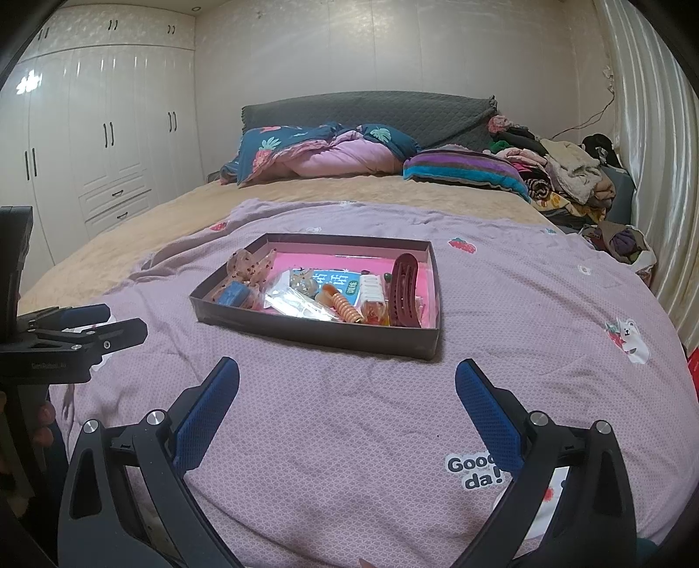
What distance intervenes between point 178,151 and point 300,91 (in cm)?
136.7

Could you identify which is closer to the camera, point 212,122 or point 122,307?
point 122,307

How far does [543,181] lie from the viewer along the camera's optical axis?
1.204 metres

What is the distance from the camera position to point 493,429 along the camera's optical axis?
0.071 metres

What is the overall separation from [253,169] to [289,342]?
1292 millimetres

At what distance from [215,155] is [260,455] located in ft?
9.897

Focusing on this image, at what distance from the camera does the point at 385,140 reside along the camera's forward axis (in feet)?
4.011

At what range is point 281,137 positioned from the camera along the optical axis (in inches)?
49.22

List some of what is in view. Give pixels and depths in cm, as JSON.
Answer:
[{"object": "tray", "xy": [315, 334], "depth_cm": 27.3}]

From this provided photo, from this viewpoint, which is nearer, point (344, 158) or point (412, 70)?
point (344, 158)

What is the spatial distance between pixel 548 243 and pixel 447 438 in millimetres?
556

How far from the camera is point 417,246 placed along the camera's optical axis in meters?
0.433

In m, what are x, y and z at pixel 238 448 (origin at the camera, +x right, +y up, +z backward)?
(-0.088, -0.130, -0.175)

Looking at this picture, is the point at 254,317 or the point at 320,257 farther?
the point at 320,257

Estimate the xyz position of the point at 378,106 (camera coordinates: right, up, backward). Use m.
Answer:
(0.245, 1.418, -1.755)

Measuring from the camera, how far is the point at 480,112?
1.553 m

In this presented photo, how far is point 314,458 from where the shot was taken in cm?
17.4

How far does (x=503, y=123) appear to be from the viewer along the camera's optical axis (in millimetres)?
1448
